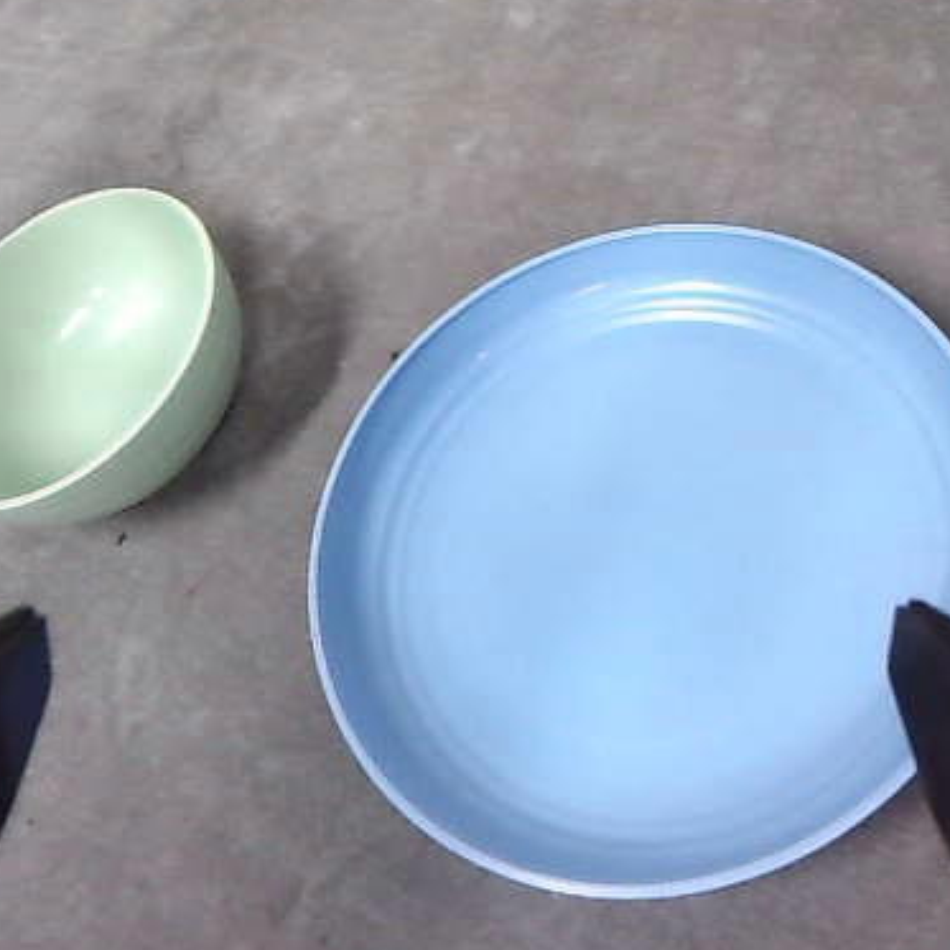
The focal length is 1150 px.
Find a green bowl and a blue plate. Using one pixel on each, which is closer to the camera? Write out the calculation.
Green bowl: at (72, 370), depth ≈ 47.6 cm
Blue plate: at (632, 515), depth ≈ 34.5 cm
Depths: 34.5 < 47.6
Closer to the camera: blue plate
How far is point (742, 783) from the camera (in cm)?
29.5
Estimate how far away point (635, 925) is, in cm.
29.2
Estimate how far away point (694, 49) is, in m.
0.438
